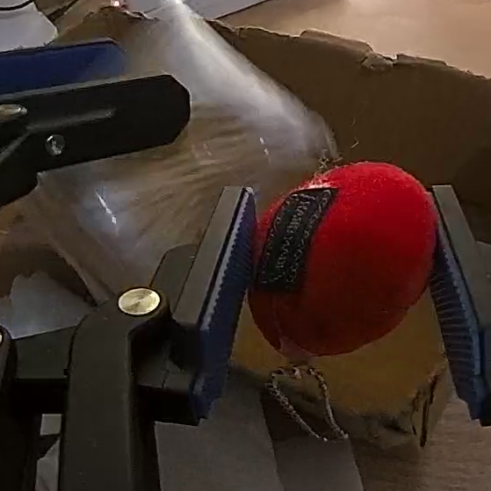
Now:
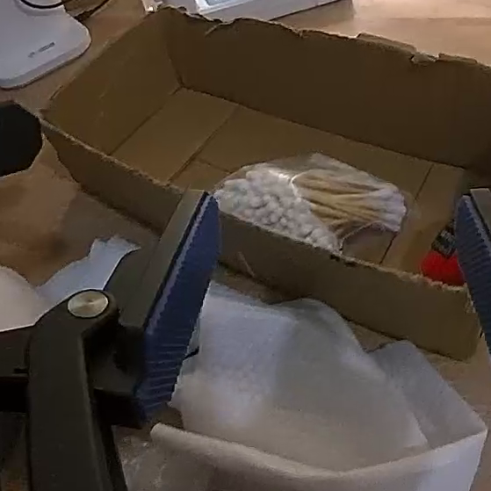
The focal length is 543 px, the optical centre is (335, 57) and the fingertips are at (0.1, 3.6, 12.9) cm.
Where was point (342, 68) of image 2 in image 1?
[287, 74]
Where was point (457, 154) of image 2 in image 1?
[430, 174]
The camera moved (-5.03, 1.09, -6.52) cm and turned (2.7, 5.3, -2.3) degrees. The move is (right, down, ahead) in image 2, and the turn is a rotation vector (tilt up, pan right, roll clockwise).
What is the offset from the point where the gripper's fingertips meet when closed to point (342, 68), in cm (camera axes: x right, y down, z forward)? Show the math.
Match in image 1: (287, 74)
Lens distortion: small
With the camera's turn undone = (287, 74) rotated by (-2.7, -5.3, 2.3) degrees = (234, 97)
Disparity in x = 234 - 342 = -108 px
Pixels from centre = 234 - 335 = -101 px
Depth = (focal length * move right - pixels from centre * move ahead) / disparity = (543 * (-5.03) - (-101) * (-6.52)) / (-108) = (-2731.29 - 658.52) / (-108) = -3389.81 / (-108) = 31.4 cm
Right of the camera = (x - centre x) * depth / focal length = (342 - 335) * 31.4 / 543 = 0.4 cm
Down from the camera = (y - centre y) * depth / focal length = (68 - 57) * 31.4 / 543 = 0.6 cm
From the fingertips = (right, down, depth) - fingertips = (0.4, 0.6, 31.4) - (0.1, 3.6, 12.9) = (0.3, -3.0, 18.5) cm
If I closed now, would that point be between the fingertips? no
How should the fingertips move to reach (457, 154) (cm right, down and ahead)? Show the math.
Match in image 1: (430, 174)
Lens distortion: small
With the camera's turn undone = (430, 174) rotated by (-2.7, -5.3, 2.3) degrees = (374, 202)
Disparity in x = 374 - 457 = -83 px
Pixels from centre = 374 - 335 = 39 px
Depth = (focal length * move right - pixels from centre * move ahead) / disparity = (543 * (-5.03) - 39 * (-6.52)) / (-83) = (-2731.29 - (-254.28)) / (-83) = -2477.01 / (-83) = 29.8 cm
Right of the camera ~ 6.9 cm
Down from the camera ~ 5.5 cm
From the fingertips = (right, down, depth) - fingertips = (6.9, 5.5, 29.8) - (0.1, 3.6, 12.9) = (6.8, 1.9, 16.9) cm
If I closed now, would that point be between the fingertips? no
